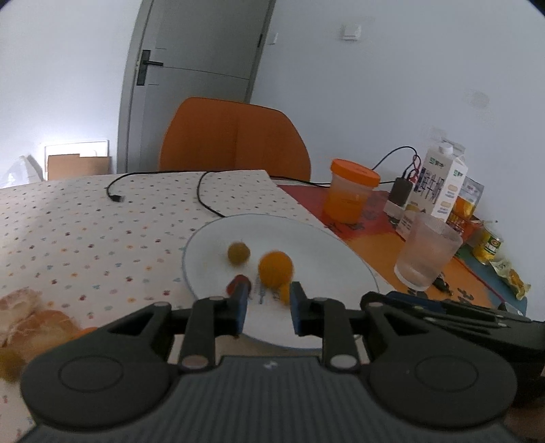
Depth to the plate located at [306, 235], please. Give it in cm. Digits only. 33.8
Please report how much more distance separates the camera from pixel [313, 11] than from pixel [323, 294]. Give it in cm. Digits only. 73.3
Give me the depth of pixel [225, 176]. Give it in cm. Digits only. 52.3
Which is closer to the camera if you compare pixel [372, 216] and pixel [208, 278]? pixel [208, 278]
